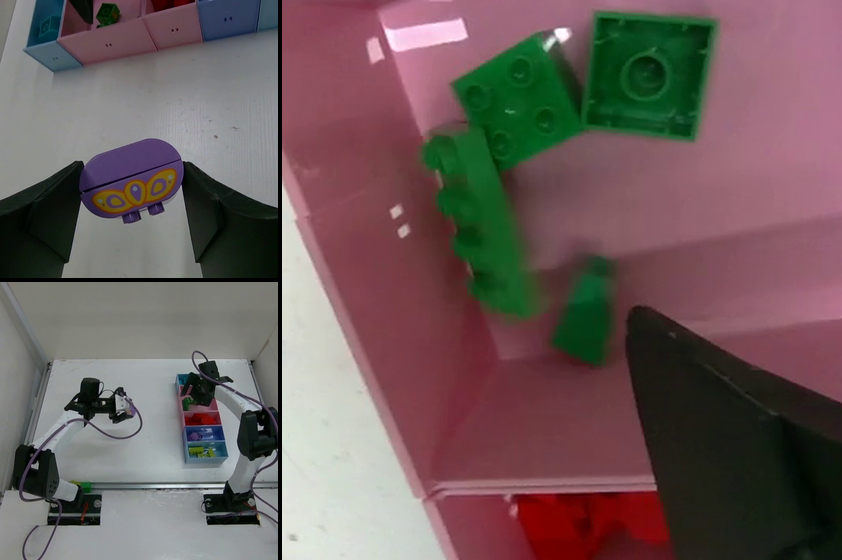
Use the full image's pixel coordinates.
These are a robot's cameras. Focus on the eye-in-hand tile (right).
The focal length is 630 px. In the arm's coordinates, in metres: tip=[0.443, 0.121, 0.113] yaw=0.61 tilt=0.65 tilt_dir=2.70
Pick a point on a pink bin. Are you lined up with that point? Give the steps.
Pink bin: pixel (356, 222)
Spot straight below the gripper: (519, 247)
Offset right in the image ≈ -0.039 m
Offset up in the image ≈ 0.015 m
Image right, in the arm's axes = (cos(yaw), sin(yaw)) = (cos(0.61), sin(0.61)) = (0.820, 0.573)
Image up, in the arm's axes = (-sin(yaw), cos(yaw)) = (-0.573, 0.820)
Move = offset right * image right + offset up * image up = -0.039 * (0.820, 0.573) + 0.015 * (-0.573, 0.820) = (-0.041, -0.010) m
New position = tip + move = (0.443, 0.121) + (-0.041, -0.010) = (0.402, 0.111) m
Length of the move = sqrt((-0.041)^2 + (-0.010)^2) = 0.042 m
Lined up (within 0.02 m)? 0.042 >= 0.02, so no
